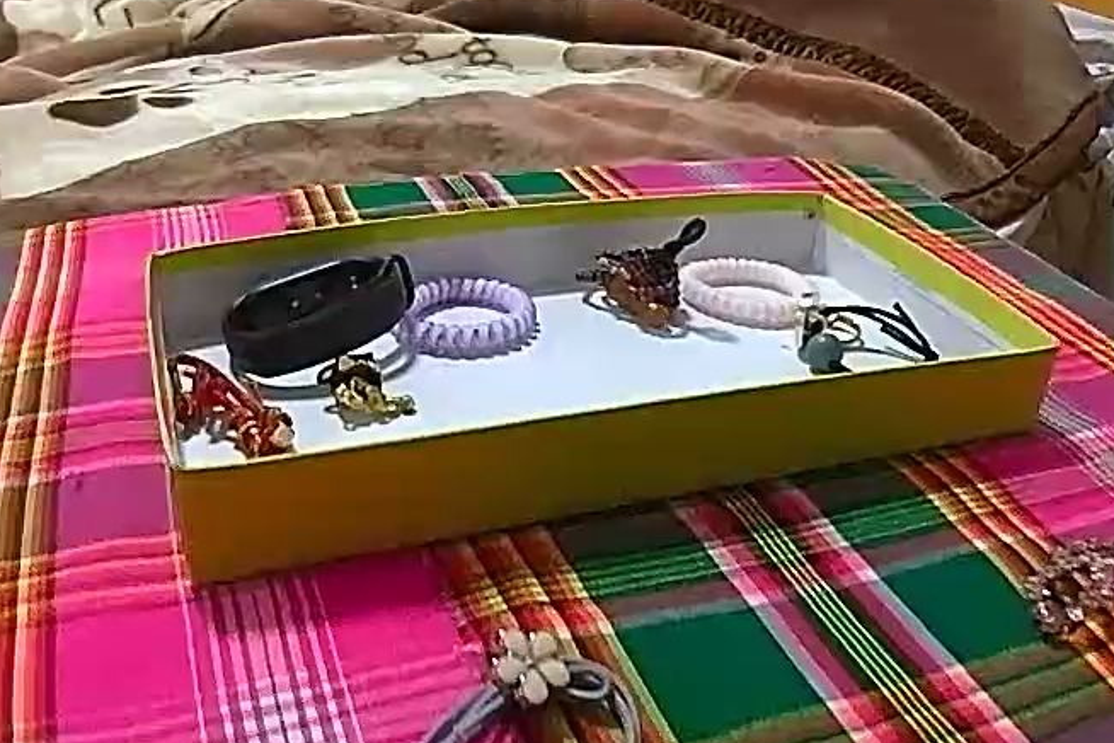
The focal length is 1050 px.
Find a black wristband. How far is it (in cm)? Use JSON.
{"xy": [338, 309], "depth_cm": 32.5}
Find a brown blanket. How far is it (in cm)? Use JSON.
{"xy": [242, 46], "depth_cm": 104.7}
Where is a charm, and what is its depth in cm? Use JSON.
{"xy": [356, 392], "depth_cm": 31.2}
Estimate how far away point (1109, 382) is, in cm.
37.3
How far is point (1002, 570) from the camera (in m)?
0.272
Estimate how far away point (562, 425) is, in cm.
26.0
